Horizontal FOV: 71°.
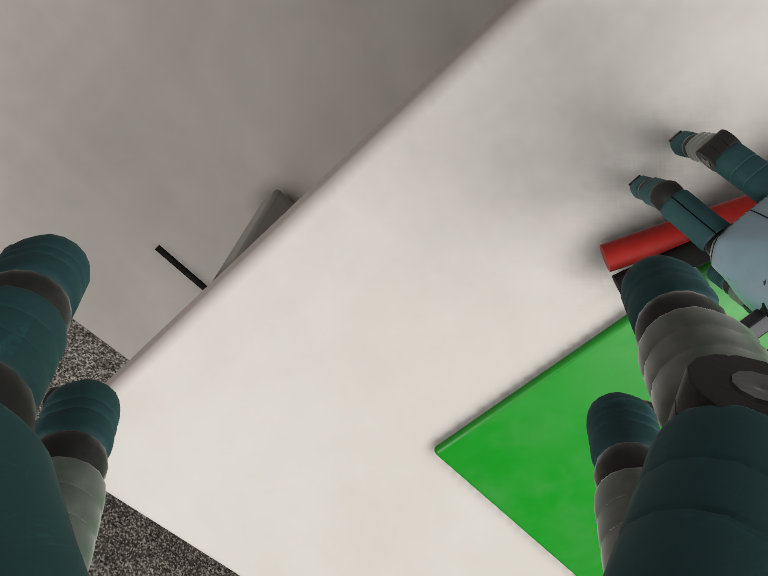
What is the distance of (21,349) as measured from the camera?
3.09 inches

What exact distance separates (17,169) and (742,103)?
1.284 metres

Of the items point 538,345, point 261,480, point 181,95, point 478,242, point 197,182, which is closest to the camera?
point 478,242

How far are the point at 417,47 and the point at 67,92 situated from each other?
70.0cm

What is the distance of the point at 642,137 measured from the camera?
0.379 m

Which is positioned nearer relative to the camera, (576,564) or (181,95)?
(576,564)

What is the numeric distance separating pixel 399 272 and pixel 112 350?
46.31 inches

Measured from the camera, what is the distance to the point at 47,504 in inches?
2.14

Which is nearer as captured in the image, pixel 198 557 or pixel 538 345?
pixel 538 345

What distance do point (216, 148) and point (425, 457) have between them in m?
0.863

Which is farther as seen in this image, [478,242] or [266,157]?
[266,157]

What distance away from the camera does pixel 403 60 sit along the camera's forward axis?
41.81 inches

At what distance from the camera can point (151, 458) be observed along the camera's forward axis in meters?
0.499

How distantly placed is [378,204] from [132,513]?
57.78 inches

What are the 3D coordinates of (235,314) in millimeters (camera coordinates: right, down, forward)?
(-119, 21, 434)

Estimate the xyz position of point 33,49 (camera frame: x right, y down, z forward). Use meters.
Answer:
(-0.675, -0.459, 1.041)

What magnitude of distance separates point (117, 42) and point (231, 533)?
0.943 m

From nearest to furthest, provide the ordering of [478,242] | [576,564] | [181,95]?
[478,242]
[576,564]
[181,95]

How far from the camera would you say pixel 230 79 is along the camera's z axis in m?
1.071

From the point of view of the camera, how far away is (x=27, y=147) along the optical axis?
1121 millimetres

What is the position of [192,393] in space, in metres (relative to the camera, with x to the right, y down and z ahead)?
(-0.166, 0.091, 0.468)

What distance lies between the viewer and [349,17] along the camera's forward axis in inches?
40.44

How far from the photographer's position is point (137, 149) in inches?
44.38
